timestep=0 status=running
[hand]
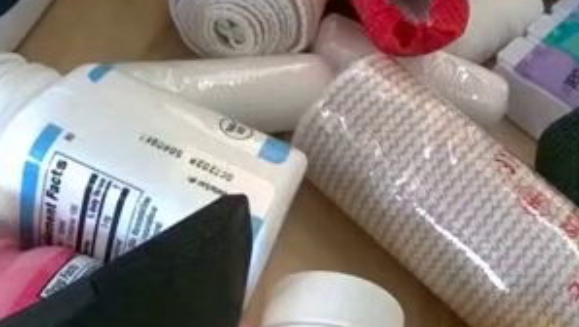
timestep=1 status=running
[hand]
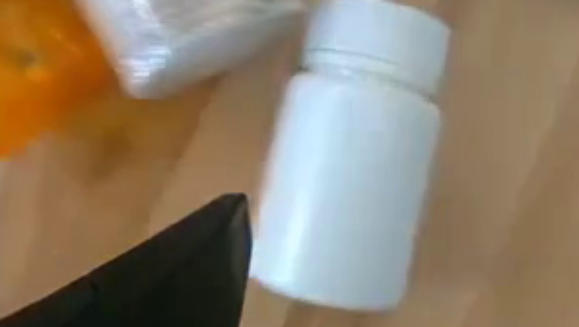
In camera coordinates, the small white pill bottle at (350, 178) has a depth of 0.146 meters.
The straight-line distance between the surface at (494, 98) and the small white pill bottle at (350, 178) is 0.061 meters.
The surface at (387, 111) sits 0.145 meters from the camera.
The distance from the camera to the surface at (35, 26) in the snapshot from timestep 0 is 0.218 meters.
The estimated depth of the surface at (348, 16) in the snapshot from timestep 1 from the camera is 0.145 meters.
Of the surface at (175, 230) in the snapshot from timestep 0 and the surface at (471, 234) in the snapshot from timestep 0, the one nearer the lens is the surface at (175, 230) in the snapshot from timestep 0.
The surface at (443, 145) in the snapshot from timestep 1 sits 0.180 meters from the camera.
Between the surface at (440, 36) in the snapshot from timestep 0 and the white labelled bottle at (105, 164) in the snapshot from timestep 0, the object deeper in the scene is the surface at (440, 36) in the snapshot from timestep 0.
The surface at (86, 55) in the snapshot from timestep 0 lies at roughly 0.212 meters from the camera.
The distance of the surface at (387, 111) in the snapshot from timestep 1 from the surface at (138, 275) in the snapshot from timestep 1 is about 0.083 meters.
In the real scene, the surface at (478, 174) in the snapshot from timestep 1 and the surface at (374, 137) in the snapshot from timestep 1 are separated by 0.051 meters, point to point.
